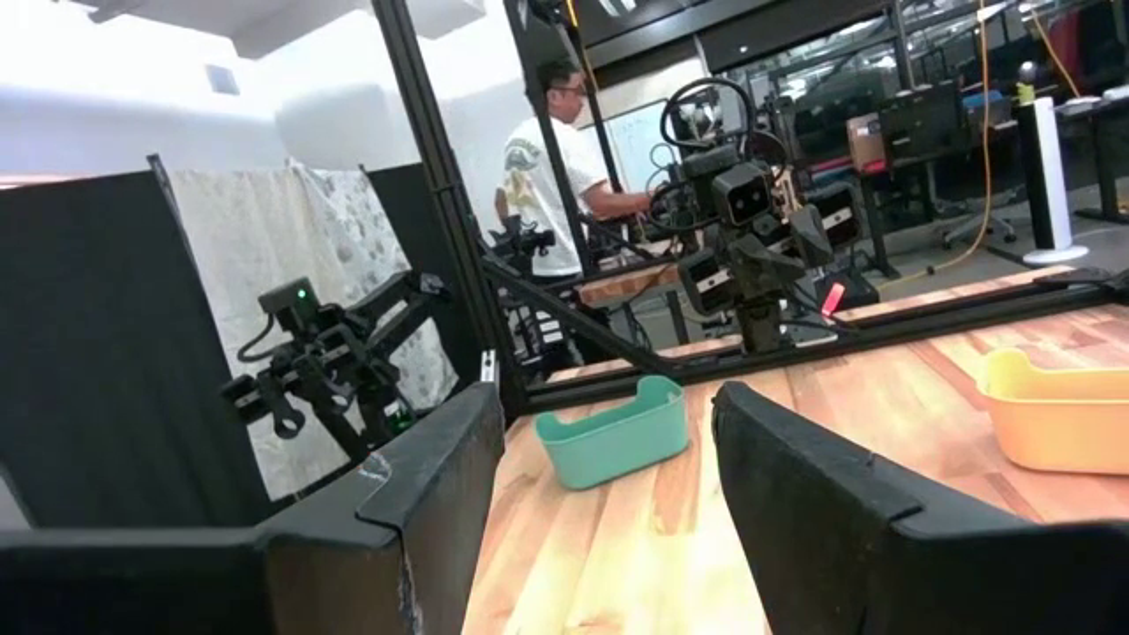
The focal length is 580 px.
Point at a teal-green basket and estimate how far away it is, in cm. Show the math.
Location: (602, 447)
Opposite edges: (549, 456), (685, 407)
Apparent size = √((685 - 549)² + (456 - 407)²) = 145 px
Physical size ≈ 14.2 cm
Distance = focal length · physical size / apparent size = 580 · 14.2 / 145 = 56.8 cm
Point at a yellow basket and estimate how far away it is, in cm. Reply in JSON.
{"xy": [1055, 408], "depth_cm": 36.8}
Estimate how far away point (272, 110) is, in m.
3.658
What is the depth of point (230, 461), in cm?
237.8
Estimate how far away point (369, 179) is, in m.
3.582
